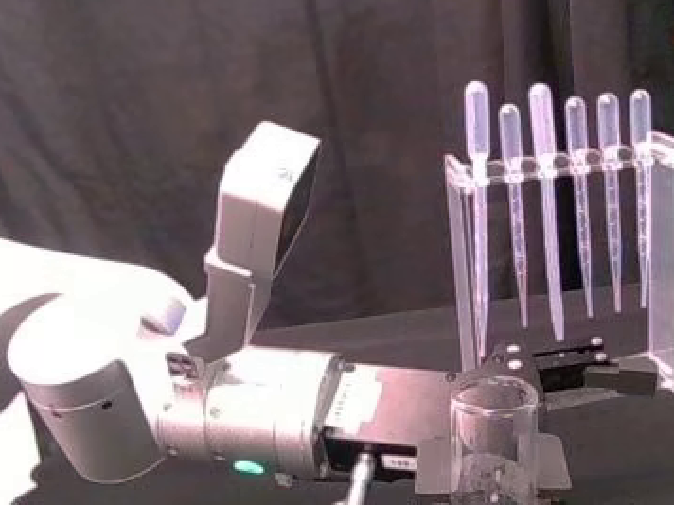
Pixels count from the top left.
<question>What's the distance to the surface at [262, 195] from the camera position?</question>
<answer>25.6 cm</answer>
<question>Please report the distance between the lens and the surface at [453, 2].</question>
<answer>104.5 cm</answer>
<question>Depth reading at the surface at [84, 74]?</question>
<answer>119.6 cm</answer>
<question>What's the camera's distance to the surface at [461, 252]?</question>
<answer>52.0 cm</answer>
